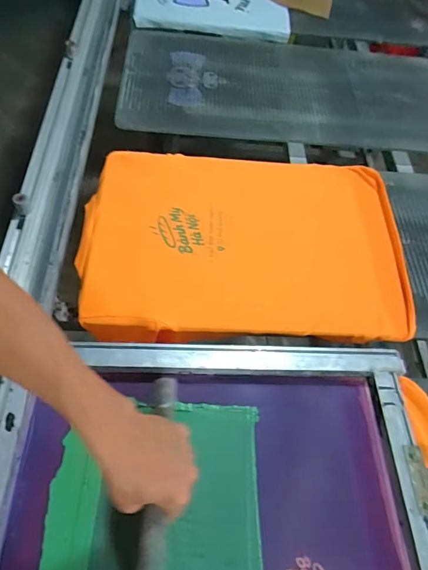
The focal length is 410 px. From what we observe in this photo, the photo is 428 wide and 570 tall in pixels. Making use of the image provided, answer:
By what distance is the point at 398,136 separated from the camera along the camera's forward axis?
926 millimetres

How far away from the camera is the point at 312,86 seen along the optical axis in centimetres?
100.3

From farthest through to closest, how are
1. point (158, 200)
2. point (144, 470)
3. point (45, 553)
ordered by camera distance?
point (158, 200) → point (45, 553) → point (144, 470)

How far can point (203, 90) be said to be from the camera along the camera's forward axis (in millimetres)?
974

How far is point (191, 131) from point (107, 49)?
35.1 cm

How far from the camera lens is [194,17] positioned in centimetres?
115.9

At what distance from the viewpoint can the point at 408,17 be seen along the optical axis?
3.928ft

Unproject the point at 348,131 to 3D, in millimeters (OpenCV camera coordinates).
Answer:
(314, -358, 955)

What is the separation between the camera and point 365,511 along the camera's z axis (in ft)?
1.792

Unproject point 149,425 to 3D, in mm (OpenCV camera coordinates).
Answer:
(-65, 141, 409)

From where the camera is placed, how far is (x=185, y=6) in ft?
3.852

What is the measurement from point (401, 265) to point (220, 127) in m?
0.484

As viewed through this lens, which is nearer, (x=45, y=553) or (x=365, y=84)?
(x=45, y=553)

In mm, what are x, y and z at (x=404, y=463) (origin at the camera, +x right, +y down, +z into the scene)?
(258, 242, 551)

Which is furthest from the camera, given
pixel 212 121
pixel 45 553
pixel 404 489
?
pixel 212 121

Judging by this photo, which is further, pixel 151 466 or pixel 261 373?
pixel 261 373

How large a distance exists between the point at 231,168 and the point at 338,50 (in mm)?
562

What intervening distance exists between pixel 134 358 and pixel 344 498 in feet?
1.156

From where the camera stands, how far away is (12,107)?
1984 mm

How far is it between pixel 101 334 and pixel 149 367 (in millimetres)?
109

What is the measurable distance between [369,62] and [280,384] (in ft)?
3.008

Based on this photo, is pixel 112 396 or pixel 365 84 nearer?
pixel 112 396

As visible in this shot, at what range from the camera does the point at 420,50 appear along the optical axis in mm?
1069
